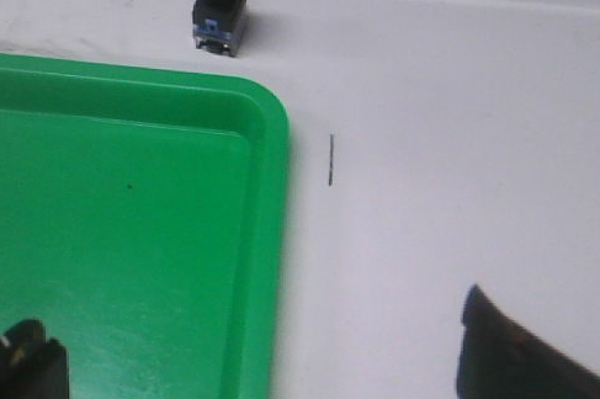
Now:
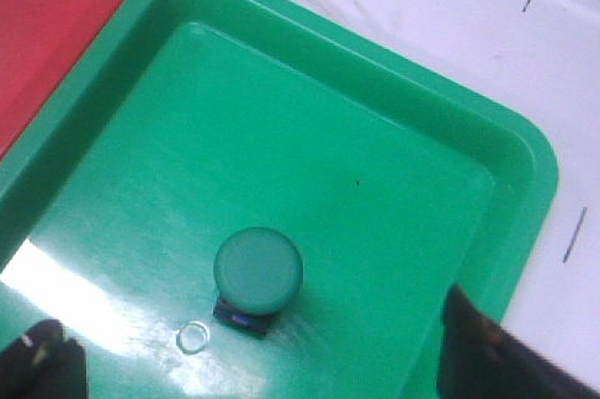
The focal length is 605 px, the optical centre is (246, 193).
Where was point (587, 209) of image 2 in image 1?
[333, 136]
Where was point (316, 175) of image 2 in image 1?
[91, 195]
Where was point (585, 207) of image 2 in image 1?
[332, 134]
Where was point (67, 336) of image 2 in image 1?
on the gripper
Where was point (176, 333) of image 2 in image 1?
out of view
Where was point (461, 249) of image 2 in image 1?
[239, 207]
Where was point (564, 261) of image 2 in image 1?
[330, 184]
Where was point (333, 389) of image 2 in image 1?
[163, 375]
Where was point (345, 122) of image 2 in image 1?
[104, 141]
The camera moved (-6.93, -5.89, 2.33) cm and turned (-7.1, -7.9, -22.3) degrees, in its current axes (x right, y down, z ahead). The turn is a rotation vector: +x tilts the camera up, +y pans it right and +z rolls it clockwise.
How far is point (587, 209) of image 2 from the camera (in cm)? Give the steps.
Match in image 1: (333, 136)
Lens distortion: small
Without the rotation = (333, 136) rotated by (7.1, 7.9, 22.3) degrees = (452, 114)
Shift in x = 452 - 587 = -135 px
Pixels from centre = 452 - 246 = 206 px
Depth = (focal length * move right - pixels from centre * move ahead) / shift = (605 * (-6.93) - 206 * 2.33) / (-135) = (-4192.65 - 479.98) / (-135) = -4672.63 / (-135) = 34.6 cm
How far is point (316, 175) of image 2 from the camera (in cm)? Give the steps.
Match in image 1: (91, 195)
Lens distortion: small
Without the rotation = (91, 195) rotated by (7.1, 7.9, 22.3) degrees = (199, 80)
Shift in x = 199 - 316 = -117 px
Pixels from centre = 199 - 246 = -47 px
Depth = (focal length * move right - pixels from centre * move ahead) / shift = (605 * (-6.93) - (-47) * 2.33) / (-117) = (-4192.65 - (-109.51)) / (-117) = -4083.14 / (-117) = 34.9 cm
